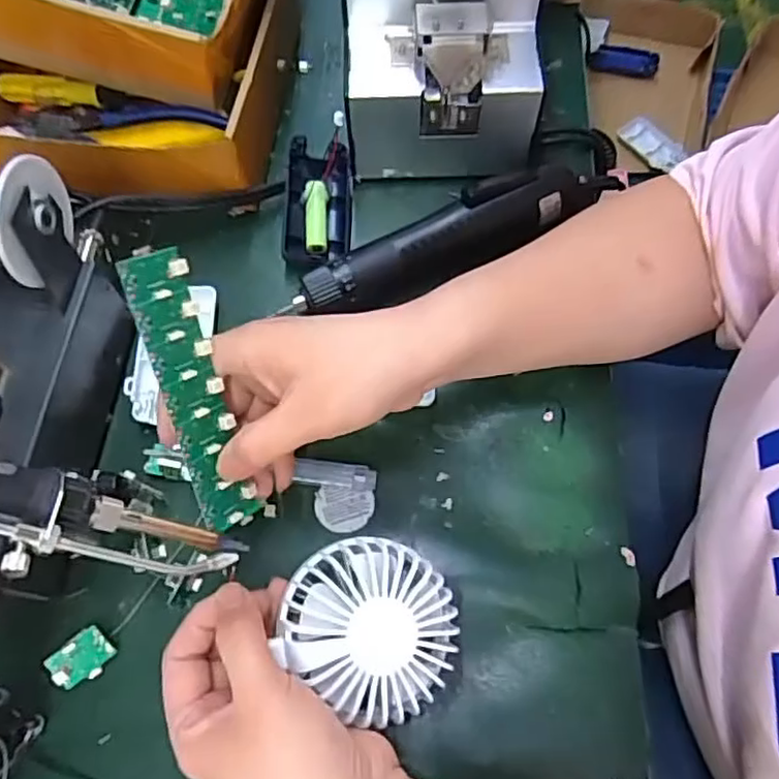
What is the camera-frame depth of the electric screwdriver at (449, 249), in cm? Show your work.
Edge pixels: (300, 314), (581, 175)
Physical span across the line of sight: about 20.3 cm
Apparent span = sqrt((581 - 300)^2 + (314 - 175)^2) = 313 px
Focal length: about 660 px
Distance = focal length * physical span / apparent span = 660 * 20.3 / 313 = 42.8 cm
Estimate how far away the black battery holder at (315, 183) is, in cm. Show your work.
Edge pixels: (305, 136), (296, 271)
Physical span across the line of sight: about 9.2 cm
Apparent span = sqrt((305 - 296)^2 + (271 - 136)^2) = 135 px
Distance = focal length * physical span / apparent span = 660 * 9.2 / 135 = 45.0 cm
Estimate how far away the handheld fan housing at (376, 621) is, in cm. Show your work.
Edge pixels: (364, 536), (364, 728)
Physical span across the line of sight: about 9.2 cm
Apparent span = 728 - 536 = 192 px
Distance = focal length * physical span / apparent span = 660 * 9.2 / 192 = 31.6 cm
